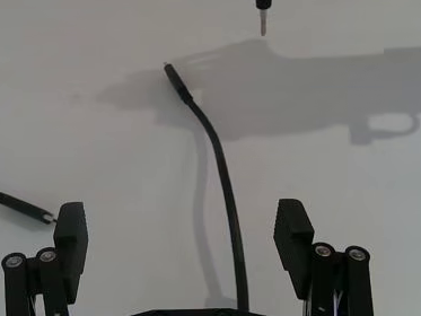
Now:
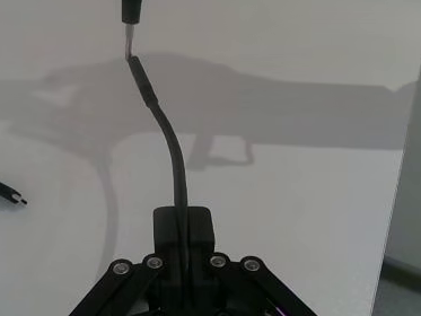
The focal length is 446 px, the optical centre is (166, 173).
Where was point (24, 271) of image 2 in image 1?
hidden
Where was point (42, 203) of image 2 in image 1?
hidden
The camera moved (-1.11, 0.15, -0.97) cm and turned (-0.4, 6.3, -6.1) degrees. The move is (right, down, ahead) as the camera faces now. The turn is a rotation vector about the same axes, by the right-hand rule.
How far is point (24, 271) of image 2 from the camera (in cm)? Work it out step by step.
In image 1: hidden, so can't triangulate
Depth ≈ 22.1 cm
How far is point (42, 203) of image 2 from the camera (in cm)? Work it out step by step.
In image 1: hidden, so can't triangulate
Depth ≈ 25.2 cm
